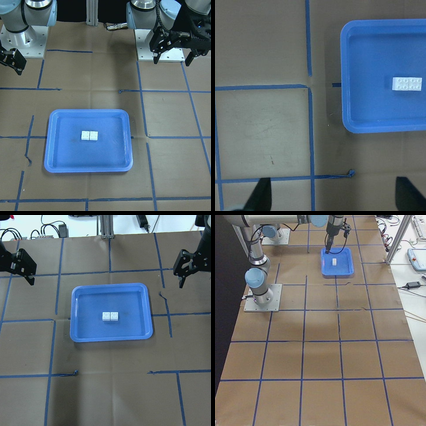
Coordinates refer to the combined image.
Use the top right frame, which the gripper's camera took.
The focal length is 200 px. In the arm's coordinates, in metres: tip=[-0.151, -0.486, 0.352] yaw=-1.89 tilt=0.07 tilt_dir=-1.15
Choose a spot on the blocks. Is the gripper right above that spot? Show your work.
Blocks: at (407, 83)
Where the gripper would land: (317, 119)
Offset right in the picture ≈ 0.223 m
Offset up in the picture ≈ 0.087 m
Picture right, in the arm's axes = (cos(yaw), sin(yaw)) = (cos(-1.89), sin(-1.89)) = (-0.314, -0.949)
Picture up, in the arm's axes = (-sin(yaw), cos(yaw)) = (0.949, -0.314)
Move = offset right × picture right + offset up × picture up = 0.223 × (-0.314, -0.949) + 0.087 × (0.949, -0.314) = (0.013, -0.239) m
New position = tip + move = (-0.151, -0.486) + (0.013, -0.239) = (-0.138, -0.725) m
Length of the move = √(0.013² + (-0.239)²) = 0.239 m
Lined up (within 0.02 m)? 0.239 ≥ 0.02, so no
